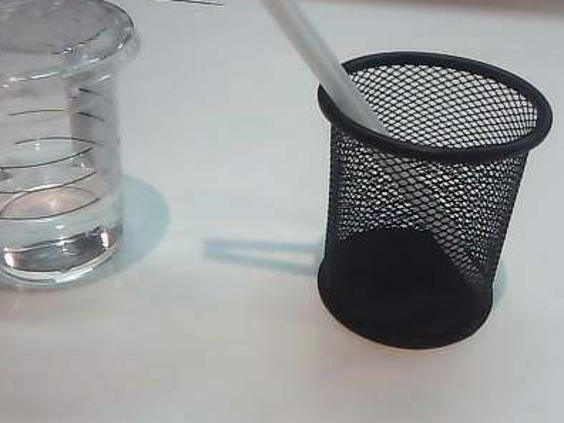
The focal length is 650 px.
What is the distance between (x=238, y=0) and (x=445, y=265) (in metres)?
0.45

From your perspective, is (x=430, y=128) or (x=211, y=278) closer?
(x=430, y=128)

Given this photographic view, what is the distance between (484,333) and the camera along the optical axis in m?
0.28

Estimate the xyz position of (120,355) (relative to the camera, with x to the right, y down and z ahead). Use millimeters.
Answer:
(-66, 59, 272)

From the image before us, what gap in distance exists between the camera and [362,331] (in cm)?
27.9

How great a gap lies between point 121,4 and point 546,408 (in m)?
0.51

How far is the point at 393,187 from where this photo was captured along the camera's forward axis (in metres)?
0.23

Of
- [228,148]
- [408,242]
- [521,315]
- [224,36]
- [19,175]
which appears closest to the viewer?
[408,242]

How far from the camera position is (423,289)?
0.26m

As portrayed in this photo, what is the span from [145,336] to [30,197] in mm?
73

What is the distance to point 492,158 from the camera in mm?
219

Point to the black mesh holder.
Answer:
[425, 200]

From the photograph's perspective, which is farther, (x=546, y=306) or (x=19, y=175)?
(x=546, y=306)

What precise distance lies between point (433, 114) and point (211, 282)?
12.8 centimetres

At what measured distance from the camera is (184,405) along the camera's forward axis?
0.25 meters

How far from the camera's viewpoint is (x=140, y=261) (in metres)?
0.32

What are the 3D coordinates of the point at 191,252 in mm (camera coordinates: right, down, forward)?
(-44, 21, 326)

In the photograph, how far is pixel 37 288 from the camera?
0.30m
